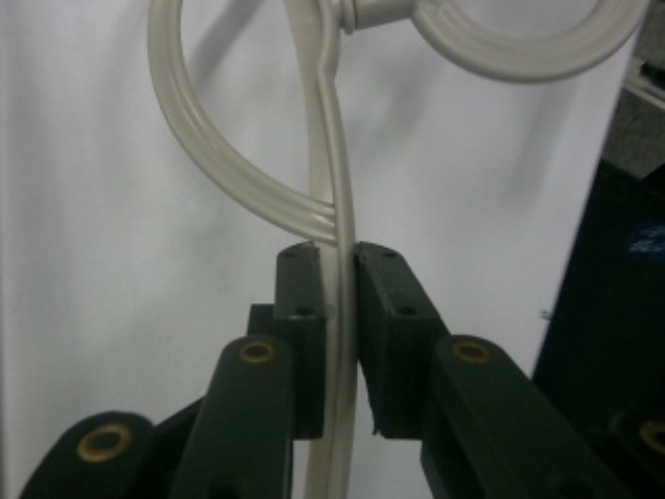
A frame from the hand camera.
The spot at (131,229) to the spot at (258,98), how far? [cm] About 6.5 centimeters apart.
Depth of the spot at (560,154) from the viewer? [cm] Close to 18.8 centimeters.
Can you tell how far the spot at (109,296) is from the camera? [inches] 5.3 inches, roughly.
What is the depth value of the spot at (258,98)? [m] It's roughly 0.163 meters from the lens.
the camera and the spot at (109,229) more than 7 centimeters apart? yes
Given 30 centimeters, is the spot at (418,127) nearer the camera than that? yes
